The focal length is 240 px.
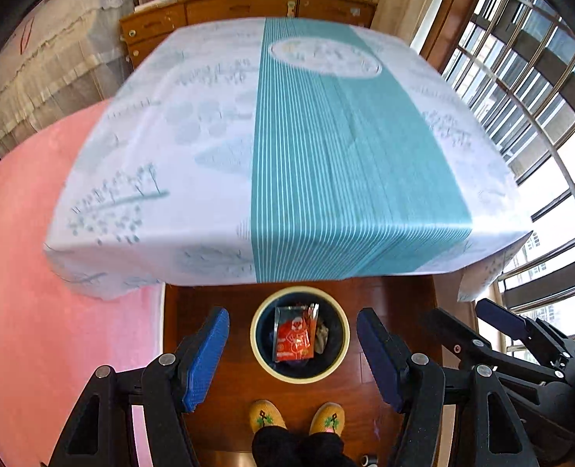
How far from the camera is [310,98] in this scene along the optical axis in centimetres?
25.8

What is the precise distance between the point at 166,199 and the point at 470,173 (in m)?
0.347

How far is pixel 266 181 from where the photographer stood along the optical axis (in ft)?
0.646

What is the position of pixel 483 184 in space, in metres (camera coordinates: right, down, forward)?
(0.259, -0.072, 0.232)

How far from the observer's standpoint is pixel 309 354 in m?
0.540

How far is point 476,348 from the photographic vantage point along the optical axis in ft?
0.265

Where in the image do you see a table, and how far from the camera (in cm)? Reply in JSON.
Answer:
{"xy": [293, 142], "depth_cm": 22.0}

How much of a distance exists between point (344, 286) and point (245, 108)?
2.361 feet

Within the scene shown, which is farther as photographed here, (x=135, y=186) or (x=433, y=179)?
(x=433, y=179)

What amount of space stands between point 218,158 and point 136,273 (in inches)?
6.37

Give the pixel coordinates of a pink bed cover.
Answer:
(19, 278)

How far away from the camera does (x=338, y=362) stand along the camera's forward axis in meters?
0.502

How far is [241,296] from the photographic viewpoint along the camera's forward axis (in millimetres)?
791

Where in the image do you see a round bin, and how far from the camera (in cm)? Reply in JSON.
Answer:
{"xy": [339, 338], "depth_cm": 56.5}

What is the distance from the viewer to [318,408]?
0.637 meters

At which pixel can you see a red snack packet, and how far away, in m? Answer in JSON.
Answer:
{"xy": [293, 338], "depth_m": 0.571}

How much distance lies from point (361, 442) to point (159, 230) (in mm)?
927

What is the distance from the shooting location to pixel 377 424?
1.999 feet

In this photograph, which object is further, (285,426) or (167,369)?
(285,426)

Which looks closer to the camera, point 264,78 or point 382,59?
point 264,78

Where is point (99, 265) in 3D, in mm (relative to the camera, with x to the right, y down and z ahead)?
(-215, 31, 208)
